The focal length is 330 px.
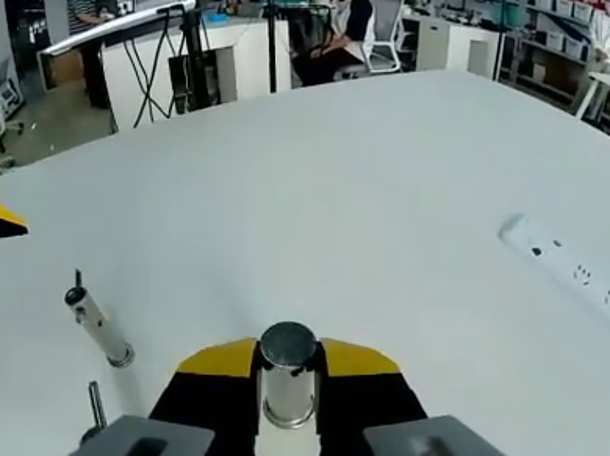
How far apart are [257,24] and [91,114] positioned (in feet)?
6.862

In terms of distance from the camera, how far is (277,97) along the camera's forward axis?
0.531m

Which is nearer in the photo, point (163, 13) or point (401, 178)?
point (401, 178)

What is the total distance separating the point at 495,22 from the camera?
111.77 inches

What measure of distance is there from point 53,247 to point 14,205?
0.439 ft

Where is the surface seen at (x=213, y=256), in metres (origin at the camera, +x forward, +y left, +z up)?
(0.245, 0.069, -0.023)

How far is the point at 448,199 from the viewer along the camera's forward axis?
30.7cm

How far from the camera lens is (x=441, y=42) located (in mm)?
2742

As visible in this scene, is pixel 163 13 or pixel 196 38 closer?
pixel 163 13

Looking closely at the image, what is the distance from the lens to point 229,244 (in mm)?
256

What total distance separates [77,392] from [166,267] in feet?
0.384

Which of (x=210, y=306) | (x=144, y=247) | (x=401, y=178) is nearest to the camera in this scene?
(x=210, y=306)

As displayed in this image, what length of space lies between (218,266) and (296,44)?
242.8cm

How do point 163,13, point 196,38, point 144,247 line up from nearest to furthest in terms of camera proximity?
point 144,247 → point 163,13 → point 196,38

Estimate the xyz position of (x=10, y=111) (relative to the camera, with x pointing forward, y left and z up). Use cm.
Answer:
(235.7, 318.6, 119.4)

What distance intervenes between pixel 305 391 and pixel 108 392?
0.403 ft

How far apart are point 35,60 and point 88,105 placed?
165.0 centimetres

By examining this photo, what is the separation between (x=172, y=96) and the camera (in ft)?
5.909

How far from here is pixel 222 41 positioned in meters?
1.715

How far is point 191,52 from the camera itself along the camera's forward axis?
650mm

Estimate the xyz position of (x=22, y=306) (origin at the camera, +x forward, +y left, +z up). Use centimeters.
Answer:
(18.5, 21.8, -7.0)

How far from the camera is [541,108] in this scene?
0.593 meters
